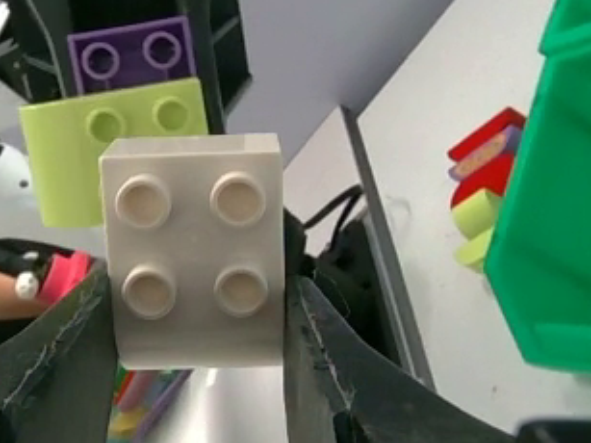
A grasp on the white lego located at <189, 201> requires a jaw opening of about three centimetres.
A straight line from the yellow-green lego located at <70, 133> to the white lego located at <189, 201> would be seven centimetres long.
